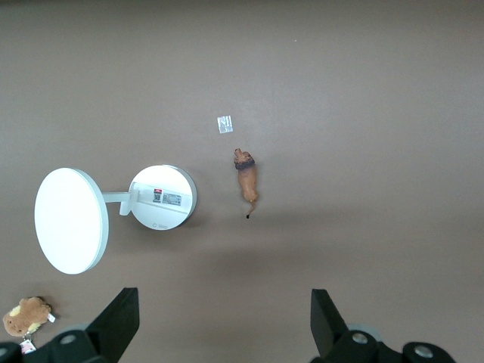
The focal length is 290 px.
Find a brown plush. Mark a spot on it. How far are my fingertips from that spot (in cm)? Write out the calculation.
Where the fingertips would meet: pixel (225, 295), depth ≈ 16.4 cm
Brown plush: pixel (26, 316), depth ≈ 56.5 cm
Forward = object depth - fingertip depth = 56.5 - 16.4 = 40.1 cm
Right of the fingertips ≈ -41.2 cm
Down from the fingertips ≈ 19.3 cm
Total distance = √(forward² + right² + down²) = √(40.1² + (-41.2)² + 19.3²) = 60.6 cm
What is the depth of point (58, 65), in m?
0.547
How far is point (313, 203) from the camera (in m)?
0.546
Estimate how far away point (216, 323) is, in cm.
57.8
